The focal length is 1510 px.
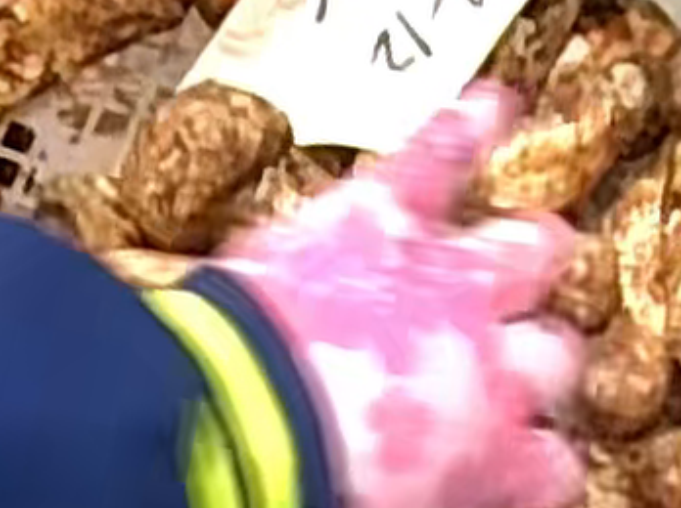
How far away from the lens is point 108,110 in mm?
532

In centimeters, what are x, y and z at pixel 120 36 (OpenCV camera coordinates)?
(-7.5, -7.5, 51.4)

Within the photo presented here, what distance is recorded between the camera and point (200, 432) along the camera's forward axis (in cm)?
28.3

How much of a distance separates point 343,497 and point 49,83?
26.1 centimetres

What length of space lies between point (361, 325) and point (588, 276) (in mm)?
139

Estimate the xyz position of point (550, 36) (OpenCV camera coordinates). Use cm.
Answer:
(6.8, -7.1, 48.5)

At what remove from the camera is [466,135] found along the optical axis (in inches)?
13.85

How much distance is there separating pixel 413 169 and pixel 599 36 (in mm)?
178

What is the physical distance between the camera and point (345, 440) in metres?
0.306

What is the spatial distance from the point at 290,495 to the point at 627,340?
0.186m

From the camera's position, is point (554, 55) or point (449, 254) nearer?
point (449, 254)

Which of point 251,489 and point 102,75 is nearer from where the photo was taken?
point 251,489

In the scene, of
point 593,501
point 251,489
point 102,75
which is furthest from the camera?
point 102,75

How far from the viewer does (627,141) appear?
19.36 inches

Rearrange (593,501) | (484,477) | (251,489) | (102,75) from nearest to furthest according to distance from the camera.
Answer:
(251,489) → (484,477) → (593,501) → (102,75)

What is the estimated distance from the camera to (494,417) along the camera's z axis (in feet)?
1.080

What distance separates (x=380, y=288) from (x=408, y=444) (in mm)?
34

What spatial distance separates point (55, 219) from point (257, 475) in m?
0.219

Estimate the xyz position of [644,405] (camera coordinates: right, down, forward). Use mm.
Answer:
(90, 45, 447)

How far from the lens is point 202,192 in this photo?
0.437 metres

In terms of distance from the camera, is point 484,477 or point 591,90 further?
point 591,90

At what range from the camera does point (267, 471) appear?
0.289 metres

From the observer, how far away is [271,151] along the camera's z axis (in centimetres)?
44.5
